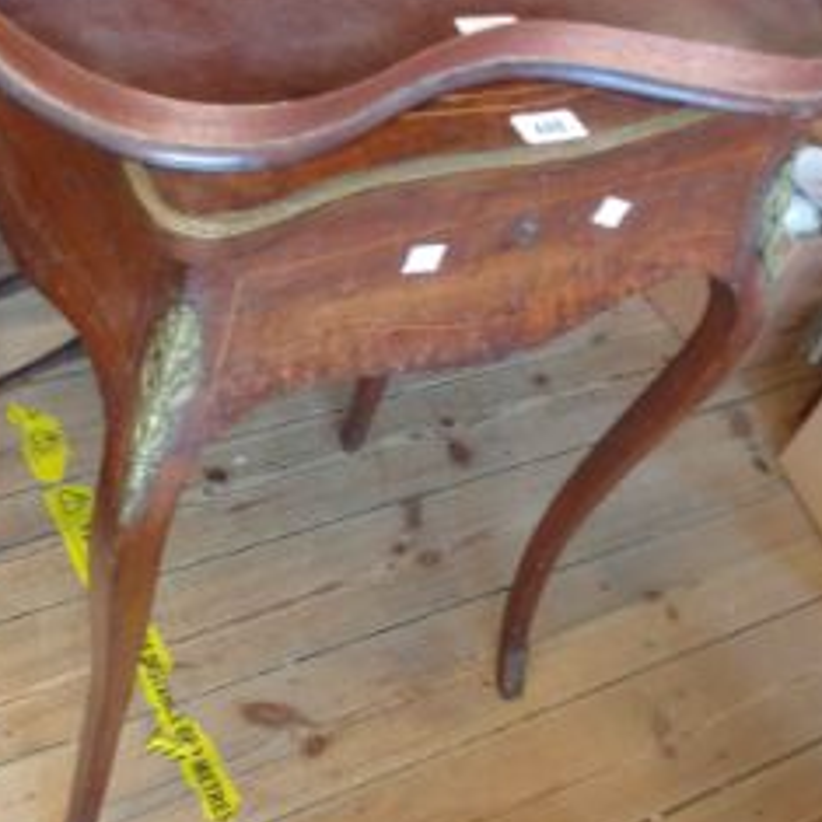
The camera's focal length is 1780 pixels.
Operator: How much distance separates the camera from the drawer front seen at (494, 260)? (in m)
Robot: 1.168
